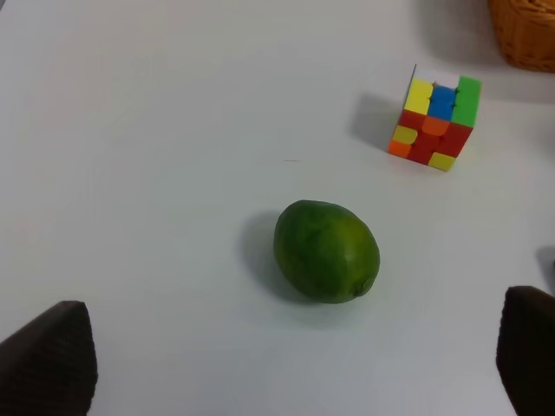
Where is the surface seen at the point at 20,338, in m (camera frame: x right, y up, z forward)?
(-0.048, -0.024, 0.100)

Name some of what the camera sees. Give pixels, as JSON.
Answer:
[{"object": "green lemon", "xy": [328, 251]}]

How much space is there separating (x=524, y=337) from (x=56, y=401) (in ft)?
0.307

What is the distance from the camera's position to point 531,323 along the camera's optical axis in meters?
0.104

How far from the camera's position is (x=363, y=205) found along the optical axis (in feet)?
0.964

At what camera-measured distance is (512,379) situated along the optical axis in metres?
0.111

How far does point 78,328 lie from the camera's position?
0.370ft

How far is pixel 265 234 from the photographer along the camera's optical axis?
27.9 cm

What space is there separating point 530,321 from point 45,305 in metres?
0.225

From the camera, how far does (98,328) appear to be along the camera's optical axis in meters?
0.252

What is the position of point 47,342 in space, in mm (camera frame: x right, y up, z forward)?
(-43, -25, 100)

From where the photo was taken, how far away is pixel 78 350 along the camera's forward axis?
4.44 inches

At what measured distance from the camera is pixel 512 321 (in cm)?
11.1

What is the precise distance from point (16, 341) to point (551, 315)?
0.103 meters
